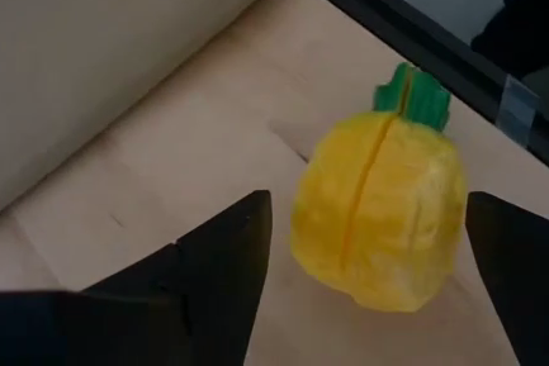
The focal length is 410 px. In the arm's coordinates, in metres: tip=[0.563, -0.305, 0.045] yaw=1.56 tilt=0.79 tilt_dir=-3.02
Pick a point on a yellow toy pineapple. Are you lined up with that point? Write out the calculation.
Yellow toy pineapple: pixel (378, 214)
Where the gripper would land if lowered straight down: (371, 213)
Gap right in the image ≈ 0.002 m
Gap up in the image ≈ -0.002 m
Image right, in the arm's axes = (cos(yaw), sin(yaw)) = (cos(1.56), sin(1.56)) = (0.011, 1.000)
Image up, in the arm's axes = (-sin(yaw), cos(yaw)) = (-1.000, 0.011)
Move = gap right · image right + gap up · image up = 0.002 · (0.011, 1.000) + (-0.002) · (-1.000, 0.011) = (0.002, 0.002) m
New position = tip + move = (0.563, -0.305) + (0.002, 0.002) = (0.565, -0.303) m
Distance to move = √(0.002² + 0.002²) = 0.003 m
Lined up (within 0.02 m)? 0.003 < 0.02, so yes
